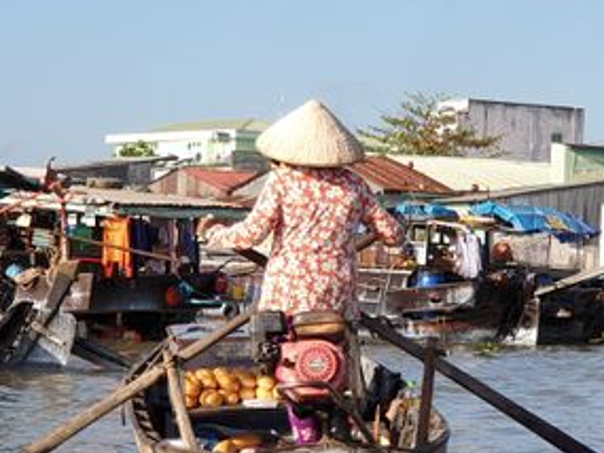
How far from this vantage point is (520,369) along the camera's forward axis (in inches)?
838

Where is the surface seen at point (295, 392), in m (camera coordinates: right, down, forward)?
(-0.03, 0.79, 8.29)

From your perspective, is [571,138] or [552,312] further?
[571,138]

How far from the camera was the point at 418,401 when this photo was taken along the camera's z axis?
9.29m

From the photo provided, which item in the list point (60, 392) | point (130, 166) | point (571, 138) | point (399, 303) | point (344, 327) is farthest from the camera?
point (571, 138)

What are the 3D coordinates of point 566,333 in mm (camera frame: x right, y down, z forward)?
(4010, 1619, 26389)

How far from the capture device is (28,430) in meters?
13.7

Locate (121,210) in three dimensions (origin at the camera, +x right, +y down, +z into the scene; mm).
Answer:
(-2932, -256, 28751)

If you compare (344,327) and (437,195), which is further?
(437,195)

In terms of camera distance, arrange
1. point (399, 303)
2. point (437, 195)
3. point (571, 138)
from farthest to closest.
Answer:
point (571, 138)
point (437, 195)
point (399, 303)

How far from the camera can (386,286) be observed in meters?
25.7

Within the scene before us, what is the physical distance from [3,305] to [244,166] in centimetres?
3371

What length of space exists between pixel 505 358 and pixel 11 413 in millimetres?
9732

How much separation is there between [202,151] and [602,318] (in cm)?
4213

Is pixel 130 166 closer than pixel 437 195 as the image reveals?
No

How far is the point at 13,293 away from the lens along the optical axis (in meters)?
19.6

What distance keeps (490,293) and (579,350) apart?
156 cm

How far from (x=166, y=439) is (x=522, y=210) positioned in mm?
24892

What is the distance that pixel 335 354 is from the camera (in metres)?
8.20

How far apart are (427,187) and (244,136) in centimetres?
2683

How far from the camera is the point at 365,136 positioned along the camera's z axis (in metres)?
56.2

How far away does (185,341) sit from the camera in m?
9.89

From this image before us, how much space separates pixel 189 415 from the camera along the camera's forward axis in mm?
9623
